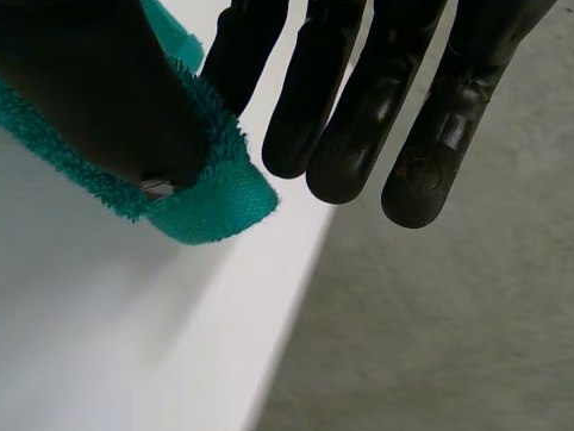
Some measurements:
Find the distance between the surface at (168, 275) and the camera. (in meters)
Maybe 0.222 meters.
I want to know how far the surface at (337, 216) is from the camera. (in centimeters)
Depth: 77.2 centimeters.
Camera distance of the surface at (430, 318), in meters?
Looks like 0.829 meters.
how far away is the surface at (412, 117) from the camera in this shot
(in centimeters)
The depth is 65.1 centimeters.
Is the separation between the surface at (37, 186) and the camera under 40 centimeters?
Yep
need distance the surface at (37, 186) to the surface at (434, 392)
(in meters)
Just about 0.911 meters.
